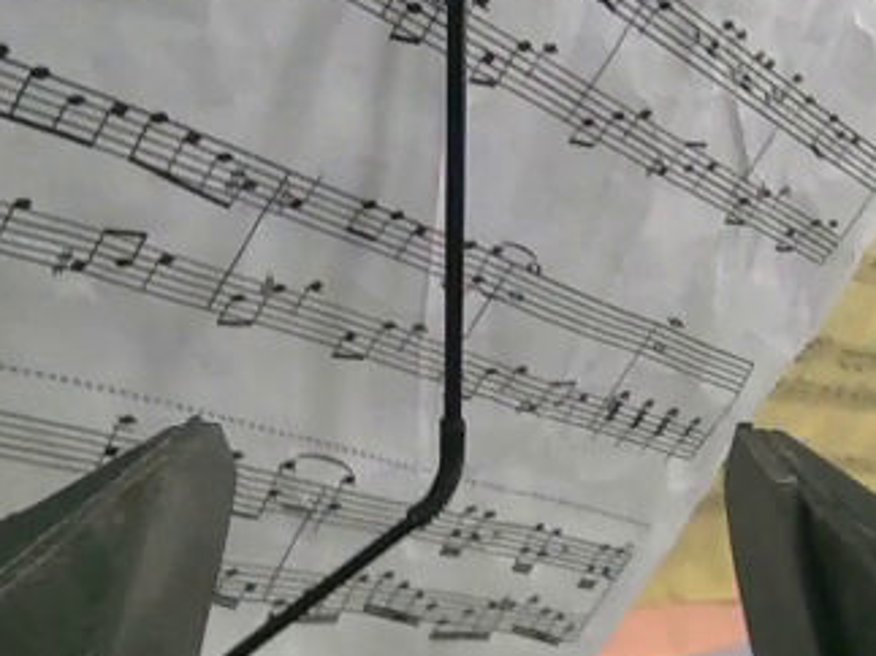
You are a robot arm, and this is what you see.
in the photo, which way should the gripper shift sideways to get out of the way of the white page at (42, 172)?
right

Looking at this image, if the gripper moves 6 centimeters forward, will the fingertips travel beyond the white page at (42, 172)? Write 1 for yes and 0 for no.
1

